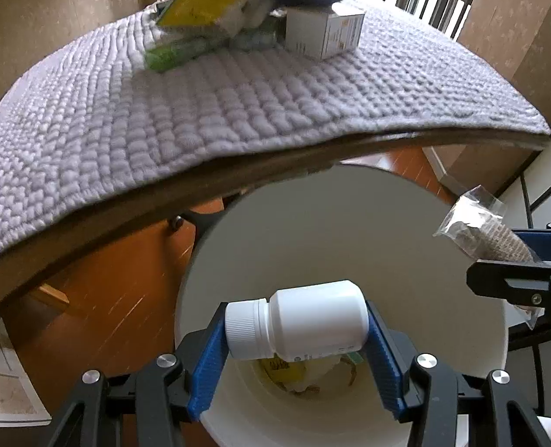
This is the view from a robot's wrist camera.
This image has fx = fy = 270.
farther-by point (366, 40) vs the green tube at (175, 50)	5.6 centimeters
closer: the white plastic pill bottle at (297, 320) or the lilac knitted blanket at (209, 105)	the white plastic pill bottle
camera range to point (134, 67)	17.3 centimeters
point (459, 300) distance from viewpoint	20.1 centimeters
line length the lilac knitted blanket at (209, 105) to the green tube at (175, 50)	7.3 centimeters
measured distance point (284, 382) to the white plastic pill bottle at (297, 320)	28.4 centimeters
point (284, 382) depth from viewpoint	31.5 centimeters
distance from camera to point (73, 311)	83.9 centimeters
